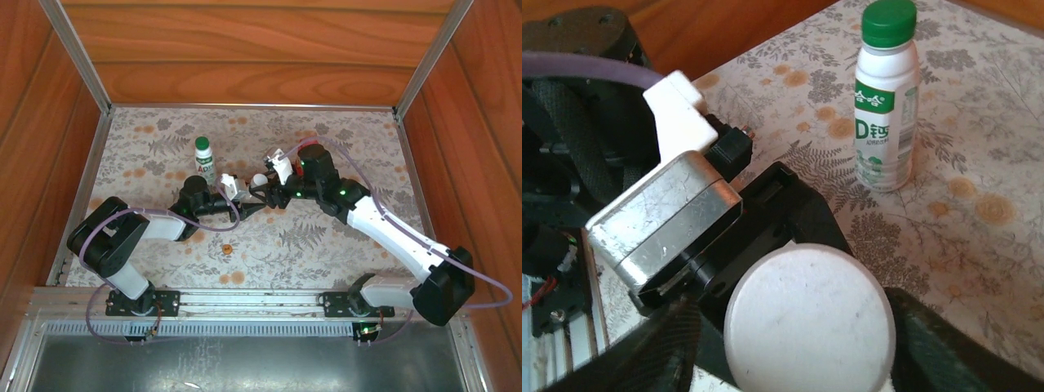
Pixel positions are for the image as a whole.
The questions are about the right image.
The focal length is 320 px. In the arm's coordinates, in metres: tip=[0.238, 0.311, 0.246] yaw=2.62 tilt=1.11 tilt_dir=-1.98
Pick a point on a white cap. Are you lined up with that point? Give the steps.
White cap: at (808, 323)
Where the gripper would land if lowered vertically: (791, 305)
Gap right in the image ≈ 0.009 m
Gap up in the image ≈ -0.012 m
Image right, in the arm's axes = (cos(yaw), sin(yaw)) = (cos(2.62), sin(2.62)) = (-0.867, 0.498)
Image up, in the arm's axes = (-sin(yaw), cos(yaw)) = (-0.498, -0.867)
Move = gap right × image right + gap up × image up = 0.009 × (-0.867, 0.498) + (-0.012) × (-0.498, -0.867) = (-0.002, 0.015) m
Target = tip + move = (0.238, 0.311) + (-0.002, 0.015) = (0.236, 0.326) m
Length of the move = √((-0.002)² + 0.015²) = 0.015 m
Lined up (within 0.02 m)? 0.015 < 0.02, so yes
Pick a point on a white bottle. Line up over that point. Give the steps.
White bottle: at (885, 106)
Where the gripper would land if lowered vertically: (791, 305)
Gap right in the image ≈ 0.065 m
Gap up in the image ≈ 0.193 m
Image right, in the arm's axes = (cos(yaw), sin(yaw)) = (cos(2.62), sin(2.62)) = (-0.867, 0.498)
Image up, in the arm's axes = (-sin(yaw), cos(yaw)) = (-0.498, -0.867)
Move = gap right × image right + gap up × image up = 0.065 × (-0.867, 0.498) + 0.193 × (-0.498, -0.867) = (-0.152, -0.135) m
Target = tip + move = (0.238, 0.311) + (-0.152, -0.135) = (0.086, 0.176) m
Length of the move = √((-0.152)² + (-0.135)²) = 0.203 m
Lined up before the move (within 0.02 m)? 0.203 ≥ 0.02, so no
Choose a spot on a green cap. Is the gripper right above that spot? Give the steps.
Green cap: at (888, 20)
Where the gripper would land if lowered vertically: (791, 305)
Gap right in the image ≈ 0.069 m
Gap up in the image ≈ 0.208 m
Image right, in the arm's axes = (cos(yaw), sin(yaw)) = (cos(2.62), sin(2.62)) = (-0.867, 0.498)
Image up, in the arm's axes = (-sin(yaw), cos(yaw)) = (-0.498, -0.867)
Move = gap right × image right + gap up × image up = 0.069 × (-0.867, 0.498) + 0.208 × (-0.498, -0.867) = (-0.163, -0.146) m
Target = tip + move = (0.238, 0.311) + (-0.163, -0.146) = (0.075, 0.165) m
Length of the move = √((-0.163)² + (-0.146)²) = 0.219 m
Lined up (within 0.02 m)? 0.219 ≥ 0.02, so no
